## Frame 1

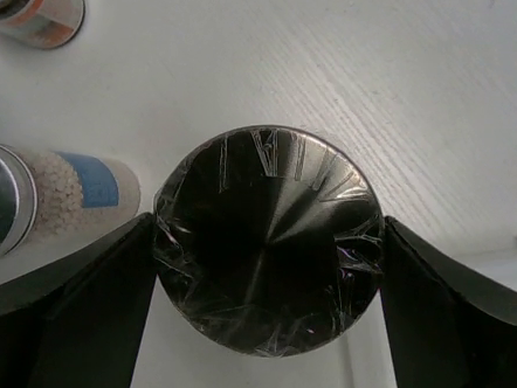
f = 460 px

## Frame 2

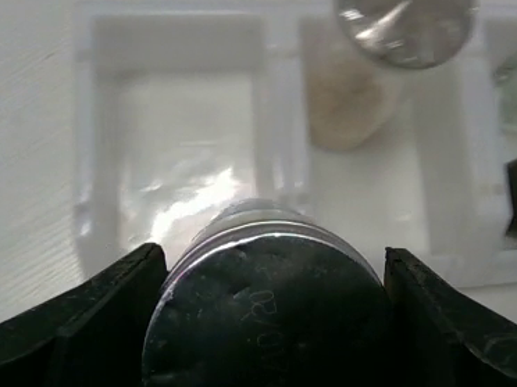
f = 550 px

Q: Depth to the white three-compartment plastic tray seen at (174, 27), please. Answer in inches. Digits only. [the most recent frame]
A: 13.3
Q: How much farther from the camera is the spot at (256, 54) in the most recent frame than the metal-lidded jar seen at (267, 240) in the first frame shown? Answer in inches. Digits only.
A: 9.8
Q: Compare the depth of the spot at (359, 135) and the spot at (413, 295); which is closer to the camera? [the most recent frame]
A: spot at (413, 295)
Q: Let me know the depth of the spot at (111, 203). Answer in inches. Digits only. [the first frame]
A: 12.3
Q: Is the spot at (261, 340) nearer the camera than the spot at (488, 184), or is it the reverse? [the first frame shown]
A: spot at (261, 340)
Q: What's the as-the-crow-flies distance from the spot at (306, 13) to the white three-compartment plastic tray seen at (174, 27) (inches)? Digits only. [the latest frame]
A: 3.2
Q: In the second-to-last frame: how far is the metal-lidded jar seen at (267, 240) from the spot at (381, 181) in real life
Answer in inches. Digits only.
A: 9.2
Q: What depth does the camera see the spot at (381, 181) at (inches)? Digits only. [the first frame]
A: 13.5
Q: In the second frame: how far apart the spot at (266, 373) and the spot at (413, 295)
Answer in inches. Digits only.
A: 1.4
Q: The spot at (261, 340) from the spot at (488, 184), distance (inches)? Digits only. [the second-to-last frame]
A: 10.7
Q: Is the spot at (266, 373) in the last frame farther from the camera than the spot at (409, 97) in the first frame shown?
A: No
